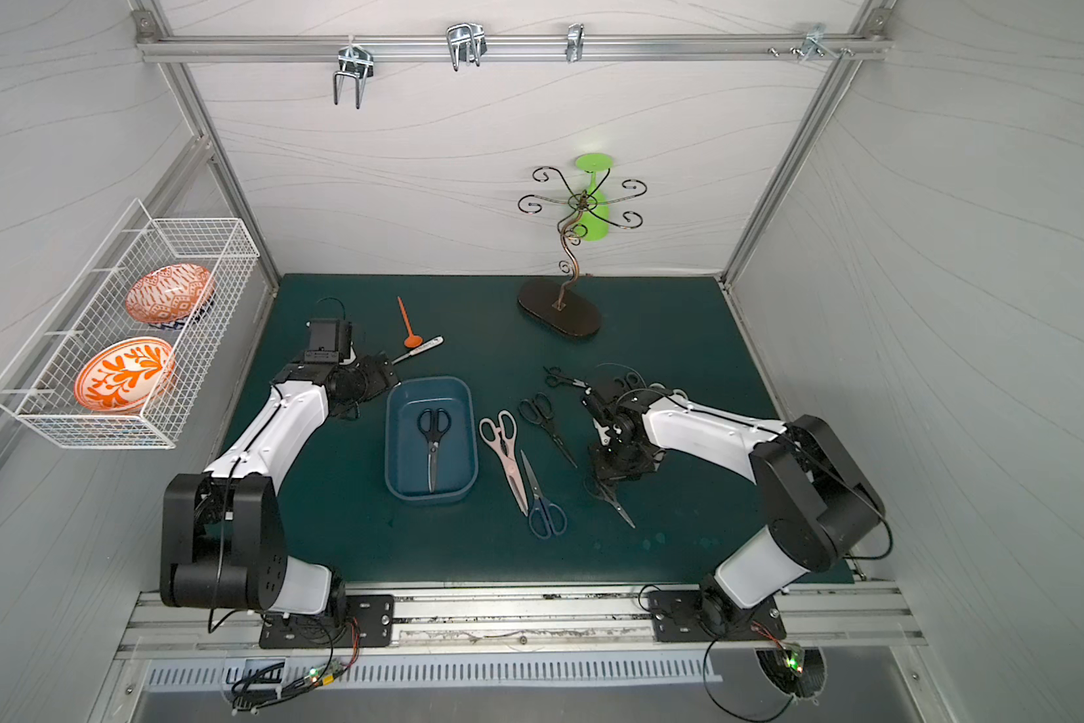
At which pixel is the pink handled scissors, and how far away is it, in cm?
(500, 432), 95.7 cm
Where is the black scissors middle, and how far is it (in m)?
(537, 411), 0.986 m
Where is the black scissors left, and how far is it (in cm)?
(432, 425), 95.9 cm
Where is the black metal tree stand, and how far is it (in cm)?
(567, 309), 115.1 cm
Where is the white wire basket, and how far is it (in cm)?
(124, 358), 64.6 cm
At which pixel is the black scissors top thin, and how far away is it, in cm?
(556, 376), 104.4 cm
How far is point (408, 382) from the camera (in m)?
0.958
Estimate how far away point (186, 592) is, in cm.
43.1
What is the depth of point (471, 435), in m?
0.896
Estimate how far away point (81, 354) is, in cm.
63.1
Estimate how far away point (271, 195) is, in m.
1.077
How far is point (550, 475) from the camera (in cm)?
90.8
